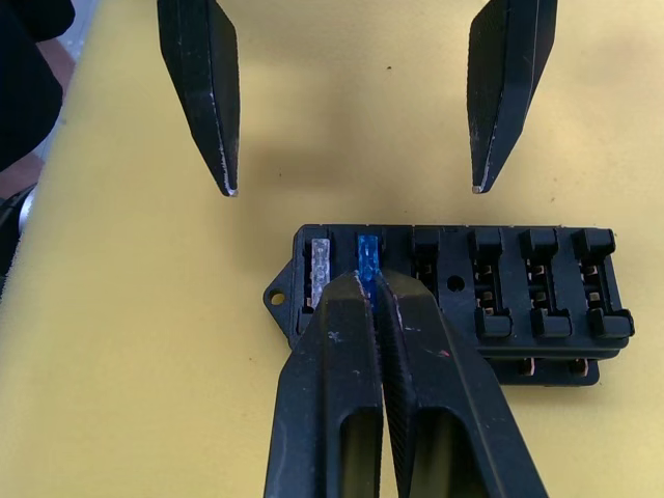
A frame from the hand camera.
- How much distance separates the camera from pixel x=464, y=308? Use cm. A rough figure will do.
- 11 centimeters
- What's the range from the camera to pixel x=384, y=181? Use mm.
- 145 millimeters
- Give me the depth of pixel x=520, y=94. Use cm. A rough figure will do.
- 10 centimeters
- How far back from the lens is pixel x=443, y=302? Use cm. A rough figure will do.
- 11 centimeters
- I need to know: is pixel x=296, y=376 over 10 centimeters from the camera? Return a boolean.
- false
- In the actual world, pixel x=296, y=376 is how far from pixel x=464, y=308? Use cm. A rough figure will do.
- 6 centimeters
